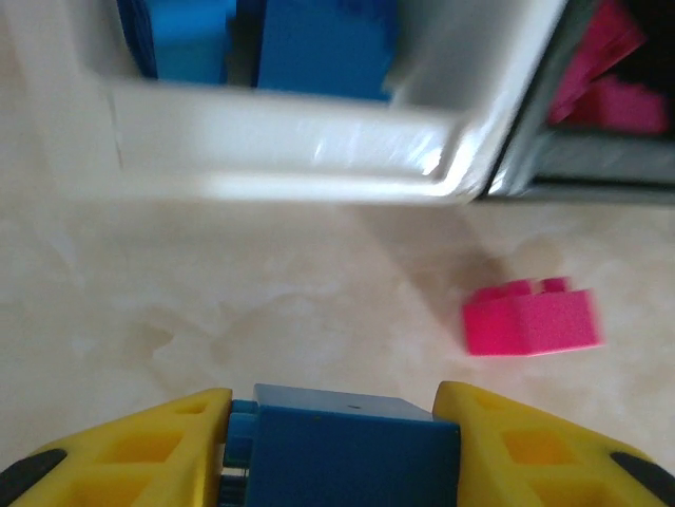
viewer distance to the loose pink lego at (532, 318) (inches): 5.1
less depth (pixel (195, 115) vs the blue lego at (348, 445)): blue lego at (348, 445)
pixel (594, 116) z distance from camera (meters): 0.161
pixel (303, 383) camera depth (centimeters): 13.5
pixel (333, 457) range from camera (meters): 0.073
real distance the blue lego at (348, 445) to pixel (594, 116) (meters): 0.160
